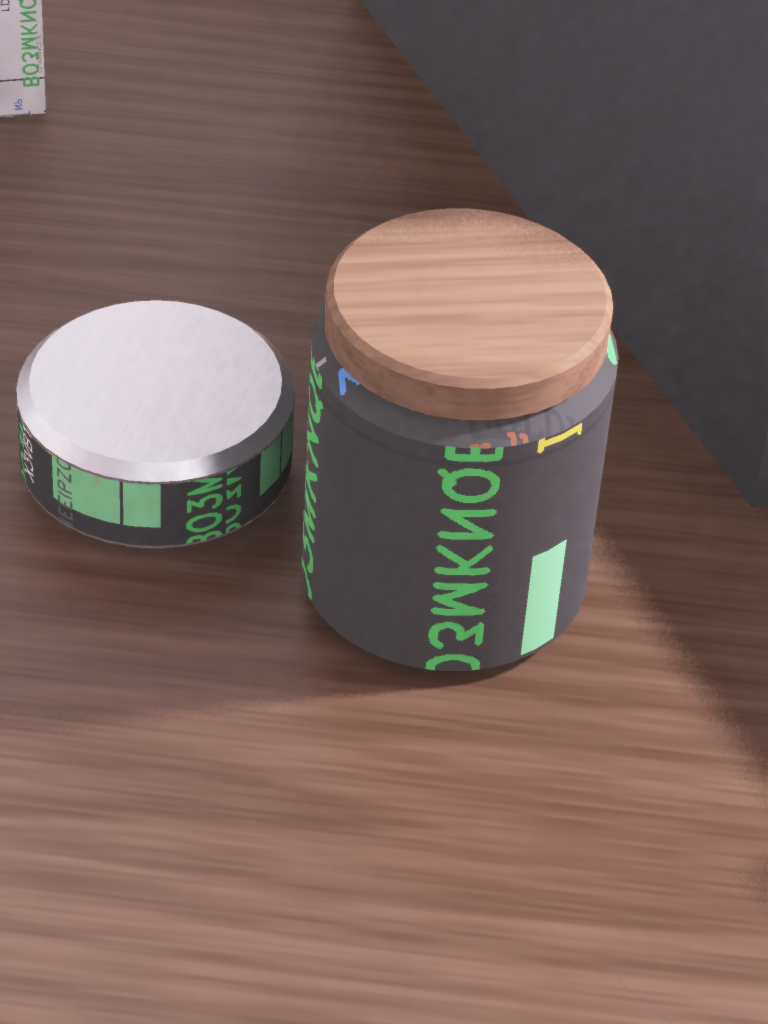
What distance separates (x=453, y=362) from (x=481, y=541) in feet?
0.186

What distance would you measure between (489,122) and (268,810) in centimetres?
32.0

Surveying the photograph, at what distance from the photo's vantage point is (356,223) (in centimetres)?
95.4

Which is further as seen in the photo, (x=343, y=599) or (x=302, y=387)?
(x=302, y=387)

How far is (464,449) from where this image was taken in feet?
2.396

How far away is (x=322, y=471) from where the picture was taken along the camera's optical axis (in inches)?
30.21

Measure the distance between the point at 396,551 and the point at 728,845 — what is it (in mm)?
123

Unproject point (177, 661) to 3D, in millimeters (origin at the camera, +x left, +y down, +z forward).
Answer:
(60, 44, 794)

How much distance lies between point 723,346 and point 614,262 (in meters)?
0.072

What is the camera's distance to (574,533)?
77.4 cm

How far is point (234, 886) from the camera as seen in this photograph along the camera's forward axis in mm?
733

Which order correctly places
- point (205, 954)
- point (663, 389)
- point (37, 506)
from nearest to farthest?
point (205, 954) → point (37, 506) → point (663, 389)

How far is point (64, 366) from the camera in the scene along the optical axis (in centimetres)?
83.5

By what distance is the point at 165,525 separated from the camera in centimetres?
81.7

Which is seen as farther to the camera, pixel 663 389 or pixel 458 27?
pixel 458 27

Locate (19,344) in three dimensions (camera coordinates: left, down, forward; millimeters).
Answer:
(120, -55, 896)

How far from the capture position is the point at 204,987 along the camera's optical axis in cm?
70.8
